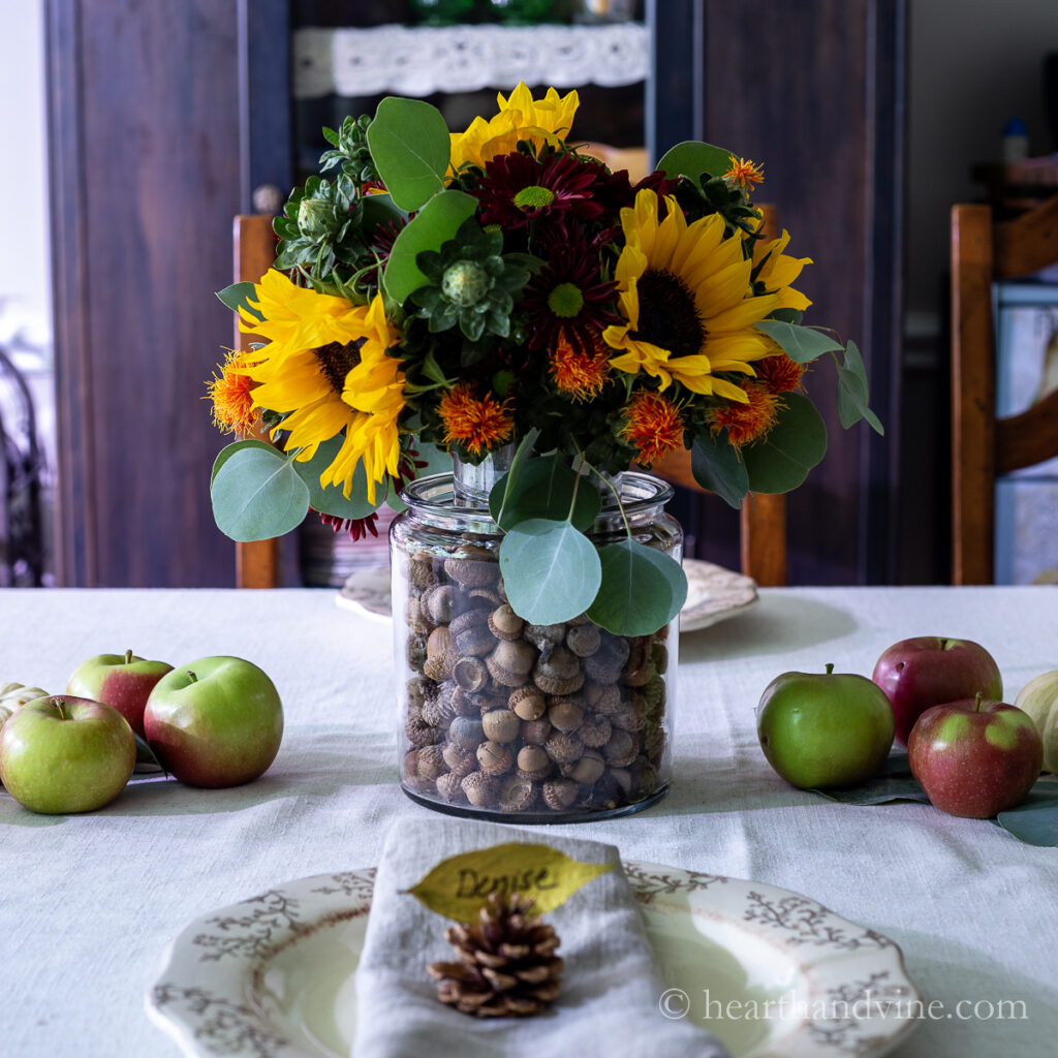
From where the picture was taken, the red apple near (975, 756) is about 36.6 in away.
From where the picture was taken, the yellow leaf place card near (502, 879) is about 30.8 in away.
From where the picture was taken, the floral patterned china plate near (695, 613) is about 48.4 in away.
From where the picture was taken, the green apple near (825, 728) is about 37.9 in away.
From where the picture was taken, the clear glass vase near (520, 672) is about 35.2 in away.
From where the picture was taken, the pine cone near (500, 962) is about 28.8 in away.
